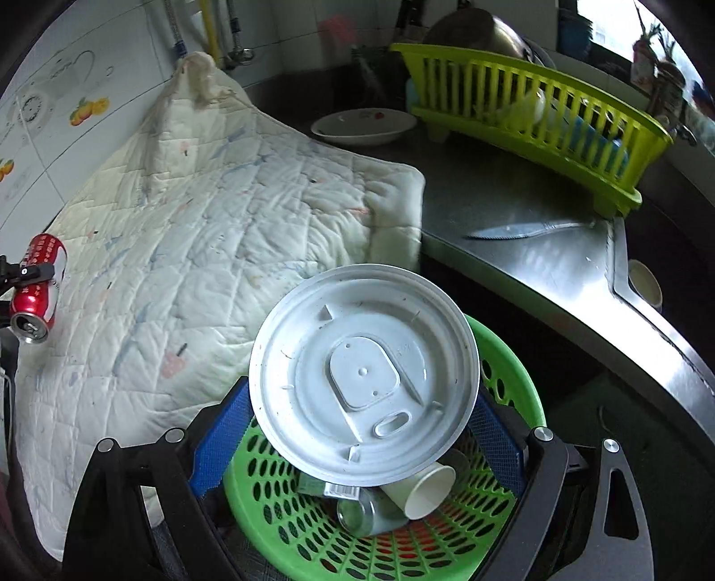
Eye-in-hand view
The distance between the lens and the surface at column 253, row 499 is 17.5 centimetres.
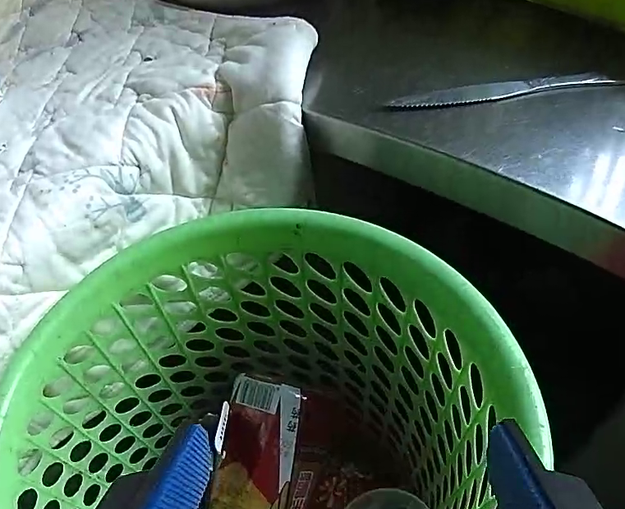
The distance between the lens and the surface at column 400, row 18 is 40.5 centimetres.
